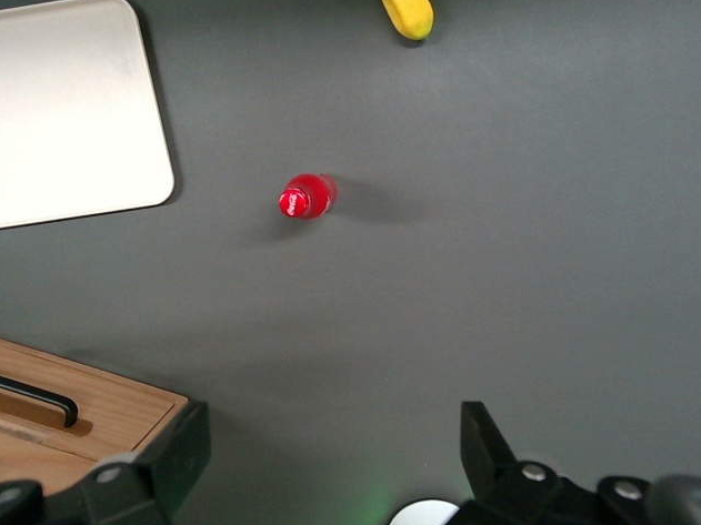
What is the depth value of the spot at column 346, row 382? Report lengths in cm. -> 65.7
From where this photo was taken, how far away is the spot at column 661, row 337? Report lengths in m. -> 0.630
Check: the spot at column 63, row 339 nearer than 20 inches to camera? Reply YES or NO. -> NO.
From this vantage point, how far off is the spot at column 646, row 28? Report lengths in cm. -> 54.3
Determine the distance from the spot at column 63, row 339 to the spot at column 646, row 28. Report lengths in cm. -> 92.6
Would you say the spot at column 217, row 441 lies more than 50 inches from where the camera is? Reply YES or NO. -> NO.
